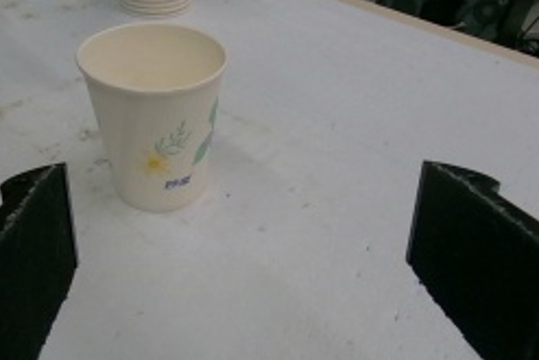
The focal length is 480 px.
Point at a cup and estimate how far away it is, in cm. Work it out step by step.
Position in the image: (151, 64)
Edge pixels: (140, 24), (195, 199)
Span in pixels = √((195 - 140)² + (199 - 24)²) = 183 px
True span ≈ 9.7 cm
Depth = focal length × true span / span in pixels = 480 × 9.7 / 183 = 25.4 cm
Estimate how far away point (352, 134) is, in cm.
32.2
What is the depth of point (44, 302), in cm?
9.3
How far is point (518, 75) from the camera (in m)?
0.385
